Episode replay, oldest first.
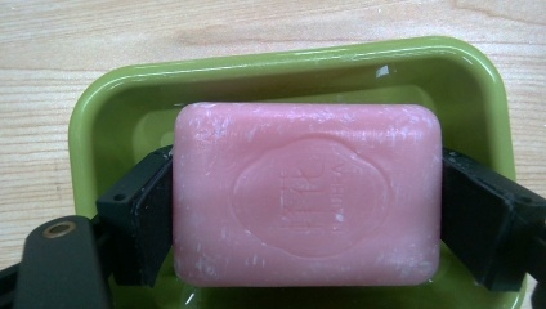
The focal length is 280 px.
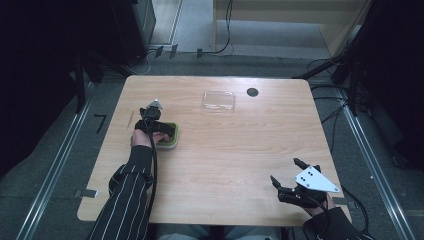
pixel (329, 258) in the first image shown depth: 7.1 cm
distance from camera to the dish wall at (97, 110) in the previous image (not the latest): 8.2 cm
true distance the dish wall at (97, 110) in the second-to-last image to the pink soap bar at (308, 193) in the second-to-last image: 6.6 cm
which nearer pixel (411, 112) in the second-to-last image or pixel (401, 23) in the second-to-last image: Pixel (411, 112) in the second-to-last image
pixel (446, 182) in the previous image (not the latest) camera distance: 7.6 cm
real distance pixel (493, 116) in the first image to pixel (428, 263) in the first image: 4.8 cm
